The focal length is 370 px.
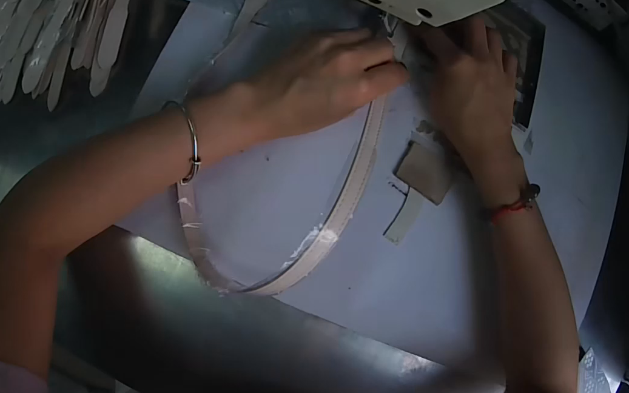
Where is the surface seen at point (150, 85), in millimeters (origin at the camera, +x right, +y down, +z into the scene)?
(-144, -103, 304)

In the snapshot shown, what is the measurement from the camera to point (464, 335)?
319 millimetres

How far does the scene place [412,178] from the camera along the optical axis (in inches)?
12.55

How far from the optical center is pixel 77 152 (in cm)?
22.9

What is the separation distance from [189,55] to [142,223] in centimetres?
15.5

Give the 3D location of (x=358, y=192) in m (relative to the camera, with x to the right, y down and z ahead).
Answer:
(0.028, -0.003, 0.234)

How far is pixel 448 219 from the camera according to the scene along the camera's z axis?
32.0 cm

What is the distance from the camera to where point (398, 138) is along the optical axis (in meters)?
0.322

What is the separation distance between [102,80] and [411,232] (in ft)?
1.044

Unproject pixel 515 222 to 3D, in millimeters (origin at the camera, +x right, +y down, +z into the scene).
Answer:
(160, 17, 265)

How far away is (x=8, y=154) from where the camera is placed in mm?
295

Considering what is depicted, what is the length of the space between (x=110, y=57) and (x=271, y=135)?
18.3 centimetres

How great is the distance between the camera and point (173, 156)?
0.253 m

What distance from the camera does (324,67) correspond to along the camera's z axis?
0.813 feet

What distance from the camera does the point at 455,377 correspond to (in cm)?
32.3
